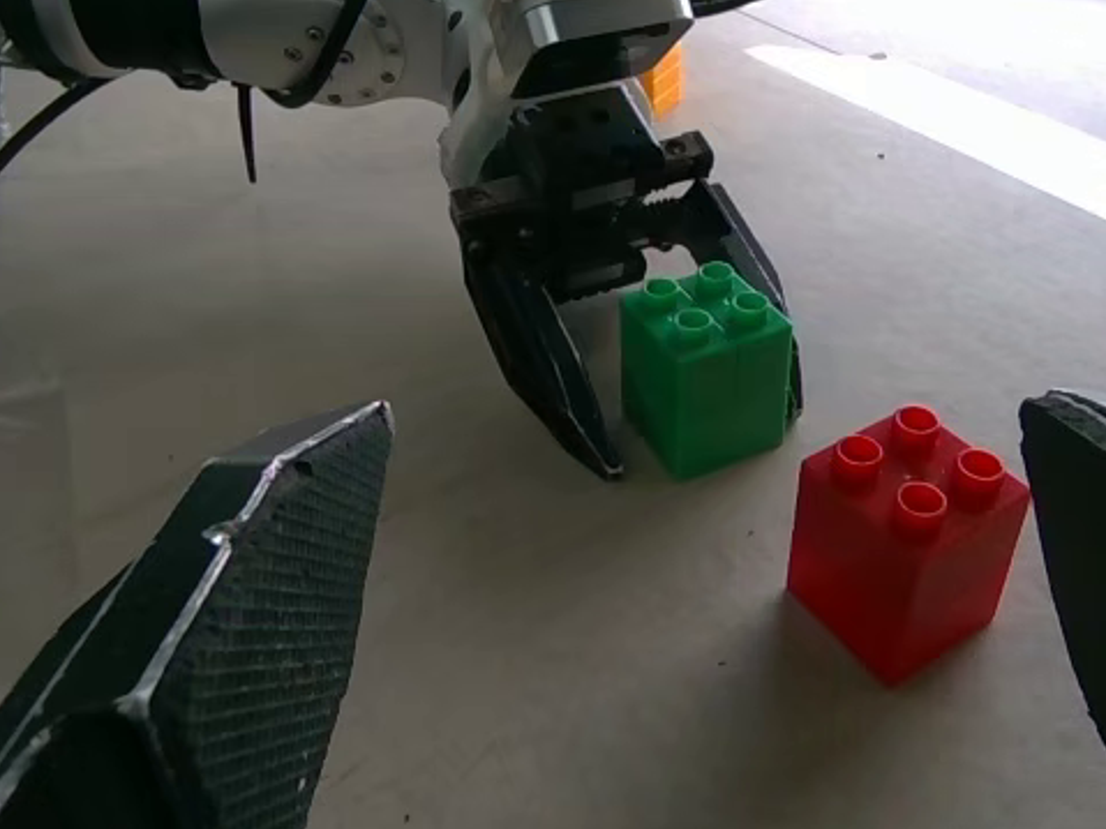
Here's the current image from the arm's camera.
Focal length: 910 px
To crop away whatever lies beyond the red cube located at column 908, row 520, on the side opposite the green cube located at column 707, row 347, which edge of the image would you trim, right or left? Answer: right
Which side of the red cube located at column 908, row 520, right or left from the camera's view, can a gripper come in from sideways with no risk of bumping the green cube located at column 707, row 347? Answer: right
